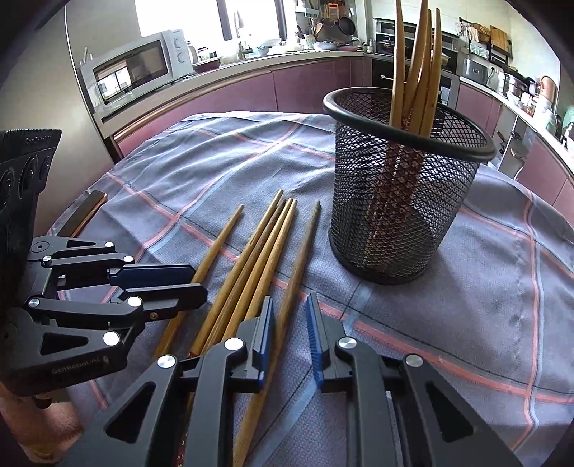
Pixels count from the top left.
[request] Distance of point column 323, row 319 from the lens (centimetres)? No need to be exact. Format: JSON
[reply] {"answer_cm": 10}
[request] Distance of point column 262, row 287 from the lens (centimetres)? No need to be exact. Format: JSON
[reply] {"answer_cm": 13}
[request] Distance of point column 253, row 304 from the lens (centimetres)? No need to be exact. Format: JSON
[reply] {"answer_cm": 13}
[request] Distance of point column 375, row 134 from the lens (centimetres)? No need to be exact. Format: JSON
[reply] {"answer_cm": 6}
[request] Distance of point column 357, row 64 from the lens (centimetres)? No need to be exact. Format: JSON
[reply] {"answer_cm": 137}
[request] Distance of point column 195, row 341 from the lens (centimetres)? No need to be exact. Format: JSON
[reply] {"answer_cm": 12}
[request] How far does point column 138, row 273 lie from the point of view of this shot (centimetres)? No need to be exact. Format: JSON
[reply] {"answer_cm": 12}
